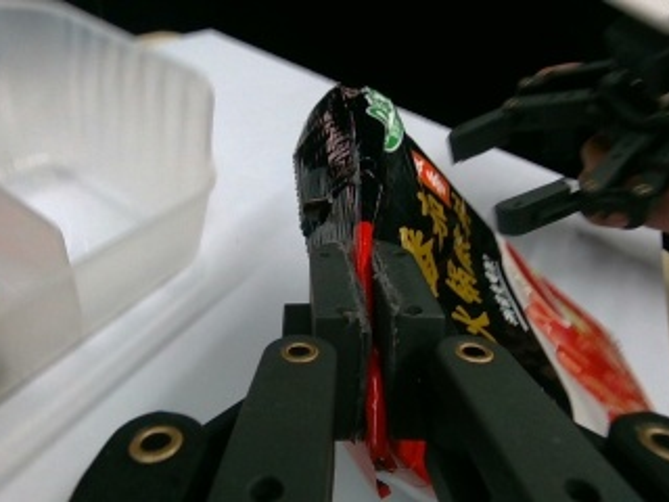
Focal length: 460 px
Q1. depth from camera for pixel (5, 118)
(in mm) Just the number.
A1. 241

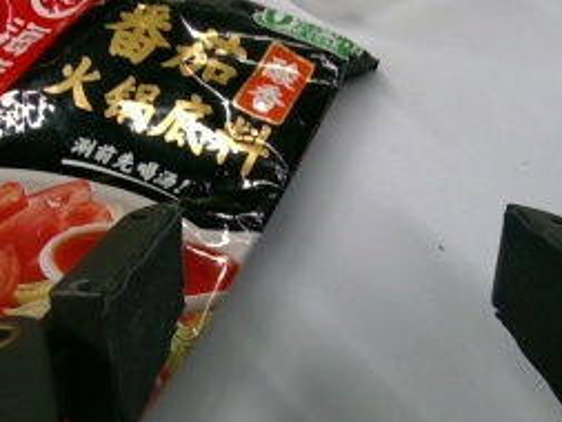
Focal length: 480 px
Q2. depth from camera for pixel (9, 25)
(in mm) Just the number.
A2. 176

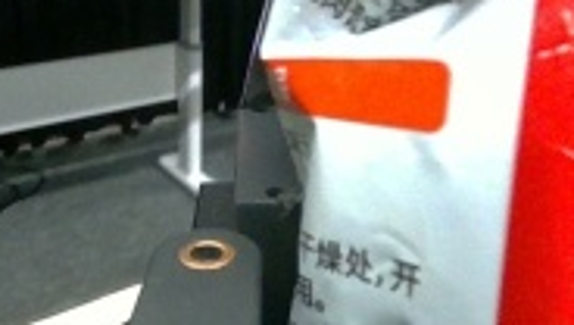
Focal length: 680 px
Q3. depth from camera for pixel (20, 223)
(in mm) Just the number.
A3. 1623

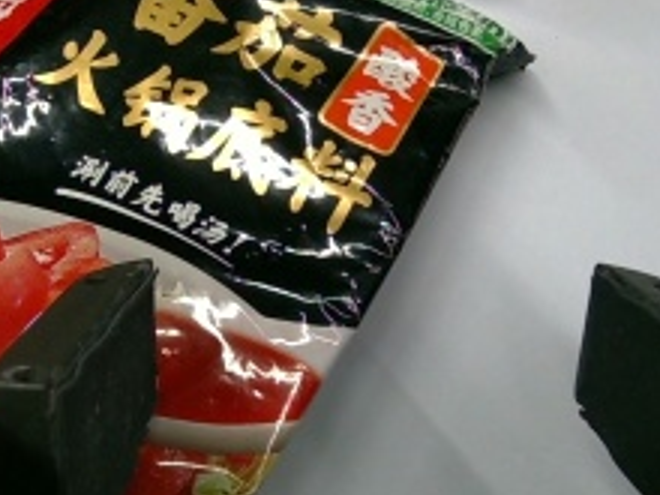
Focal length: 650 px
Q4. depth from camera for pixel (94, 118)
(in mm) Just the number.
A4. 136

